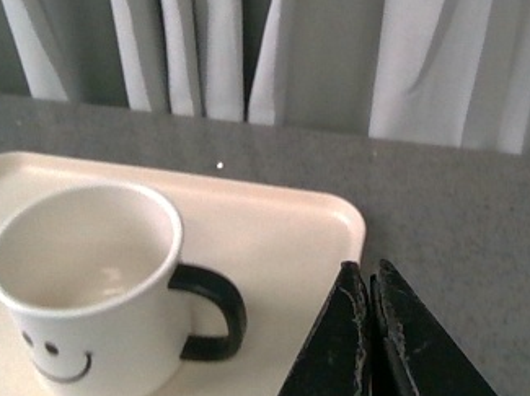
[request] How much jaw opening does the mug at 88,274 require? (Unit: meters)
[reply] Probably around 0.085 meters.
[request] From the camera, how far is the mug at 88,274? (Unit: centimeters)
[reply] Close to 36.6 centimeters.
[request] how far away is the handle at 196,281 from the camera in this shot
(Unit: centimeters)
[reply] I'd say 31.5 centimeters.
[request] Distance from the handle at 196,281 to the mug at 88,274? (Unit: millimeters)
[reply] That's roughly 87 millimeters.
